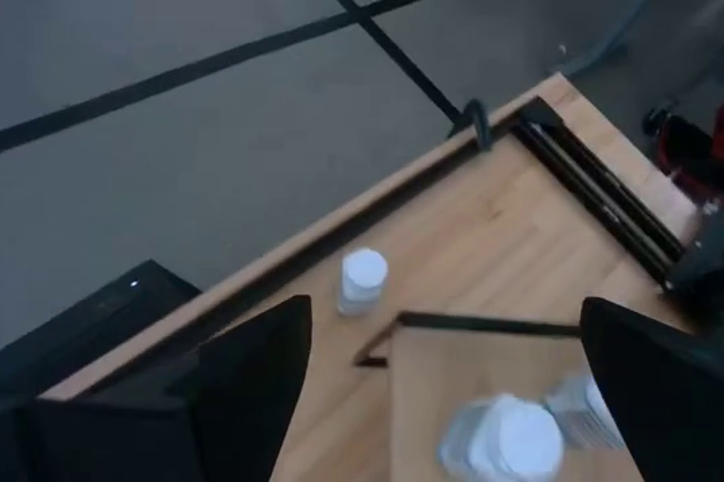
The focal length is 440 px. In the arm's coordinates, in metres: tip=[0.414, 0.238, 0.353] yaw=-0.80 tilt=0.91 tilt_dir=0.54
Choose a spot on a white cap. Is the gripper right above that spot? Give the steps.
White cap: at (364, 265)
Where the gripper would land: (321, 448)
Error right in the picture ~ 0.014 m
Error up in the picture ~ 0.149 m
Picture right, in the arm's axes = (cos(yaw), sin(yaw)) = (cos(-0.80), sin(-0.80)) = (0.697, -0.717)
Picture up, in the arm's axes = (-sin(yaw), cos(yaw)) = (0.717, 0.697)
Move = error right * picture right + error up * picture up = 0.014 * (0.697, -0.717) + 0.149 * (0.717, 0.697) = (0.117, 0.094) m
Target = tip + move = (0.414, 0.238) + (0.117, 0.094) = (0.531, 0.332) m
Distance to move = sqrt(0.117**2 + 0.094**2) = 0.150 m
Lined up (within 0.02 m)? 0.150 >= 0.02, so no
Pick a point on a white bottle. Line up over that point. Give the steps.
White bottle: at (500, 447)
Where the gripper would land: (321, 448)
Error right in the picture ~ 0.073 m
Error up in the picture ~ -0.017 m
Picture right, in the arm's axes = (cos(yaw), sin(yaw)) = (cos(-0.80), sin(-0.80)) = (0.697, -0.717)
Picture up, in the arm's axes = (-sin(yaw), cos(yaw)) = (0.717, 0.697)
Move = error right * picture right + error up * picture up = 0.073 * (0.697, -0.717) + (-0.017) * (0.717, 0.697) = (0.039, -0.064) m
Target = tip + move = (0.414, 0.238) + (0.039, -0.064) = (0.453, 0.174) m
Distance to move = sqrt(0.039**2 + (-0.064)**2) = 0.075 m
Lined up already (within 0.02 m)? 0.075 >= 0.02, so no
